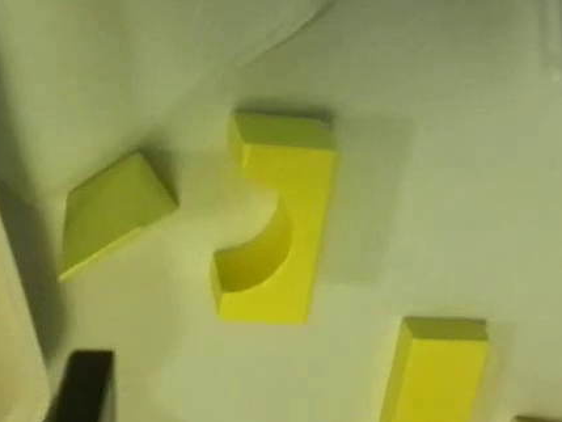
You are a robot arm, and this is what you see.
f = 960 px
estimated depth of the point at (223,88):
0.310 metres
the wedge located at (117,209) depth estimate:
0.287 metres
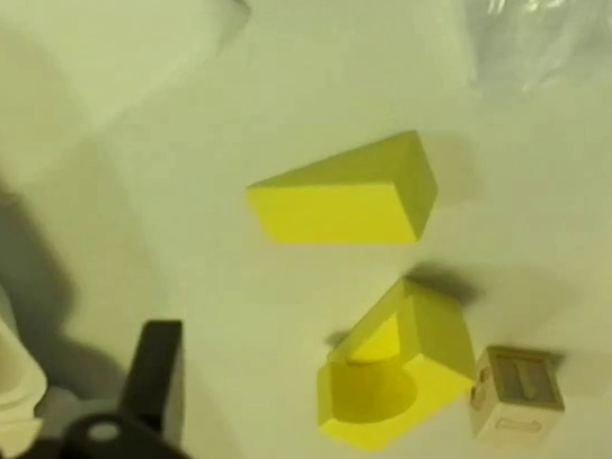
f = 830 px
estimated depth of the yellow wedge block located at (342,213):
0.292 metres
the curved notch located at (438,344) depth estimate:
0.313 metres
